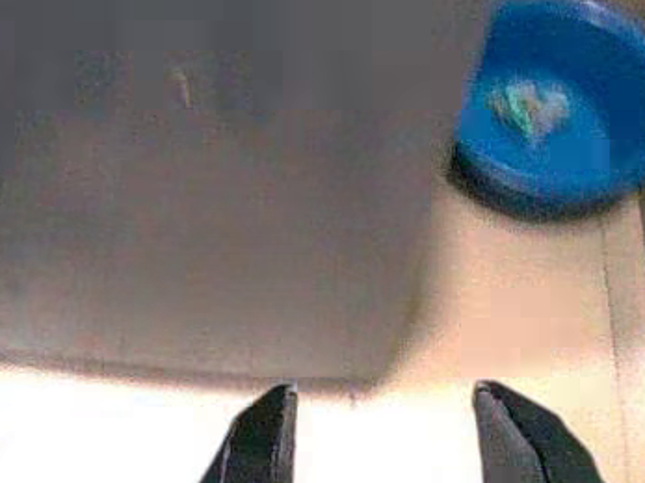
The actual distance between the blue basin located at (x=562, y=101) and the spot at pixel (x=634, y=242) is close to 203mm.
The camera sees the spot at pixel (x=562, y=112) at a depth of 977mm.
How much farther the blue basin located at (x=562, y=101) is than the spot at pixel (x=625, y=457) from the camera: 192mm.
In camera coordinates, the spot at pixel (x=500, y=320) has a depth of 871mm.
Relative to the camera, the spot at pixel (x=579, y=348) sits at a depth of 857mm.
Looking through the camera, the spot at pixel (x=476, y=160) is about 884mm away.
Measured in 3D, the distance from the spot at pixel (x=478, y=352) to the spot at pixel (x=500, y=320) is 51mm.
